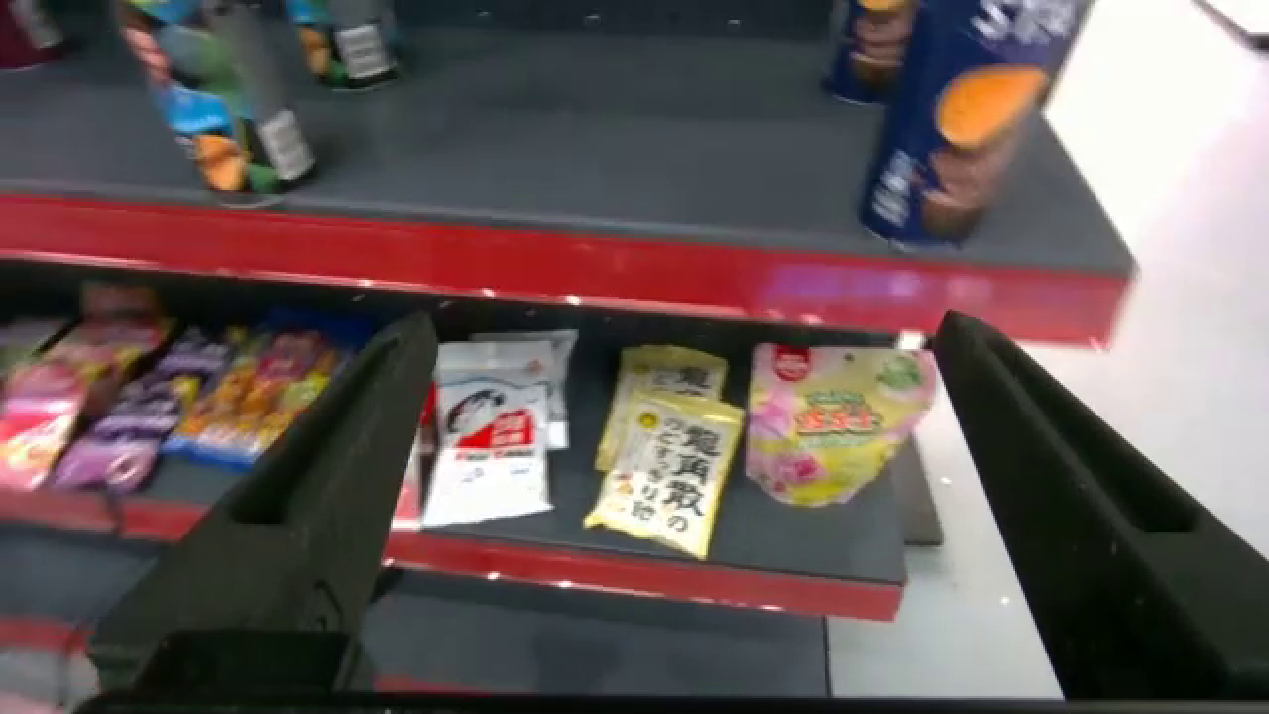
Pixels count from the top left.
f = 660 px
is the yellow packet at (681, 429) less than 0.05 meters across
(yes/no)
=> No
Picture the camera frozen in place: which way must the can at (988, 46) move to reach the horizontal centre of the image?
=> Left
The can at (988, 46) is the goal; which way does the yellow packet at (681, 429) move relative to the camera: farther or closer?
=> Closer
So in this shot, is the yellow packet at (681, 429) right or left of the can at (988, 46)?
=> Left
